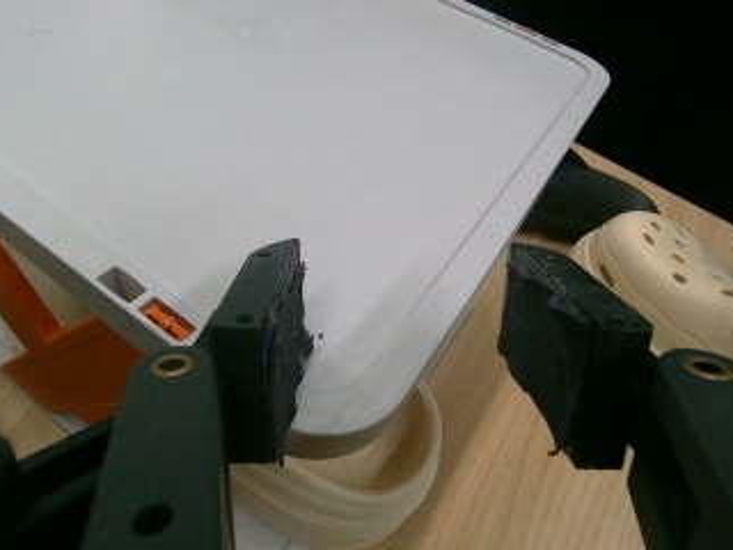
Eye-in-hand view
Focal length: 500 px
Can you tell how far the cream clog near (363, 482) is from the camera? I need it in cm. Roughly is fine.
Roughly 21 cm.
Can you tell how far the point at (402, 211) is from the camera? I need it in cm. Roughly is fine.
Roughly 15 cm.
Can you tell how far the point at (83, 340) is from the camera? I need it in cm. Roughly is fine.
Roughly 13 cm.
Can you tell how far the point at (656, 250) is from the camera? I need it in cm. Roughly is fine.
Roughly 34 cm.
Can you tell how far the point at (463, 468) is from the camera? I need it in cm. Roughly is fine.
Roughly 28 cm.
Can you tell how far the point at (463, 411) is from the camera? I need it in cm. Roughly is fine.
Roughly 30 cm.
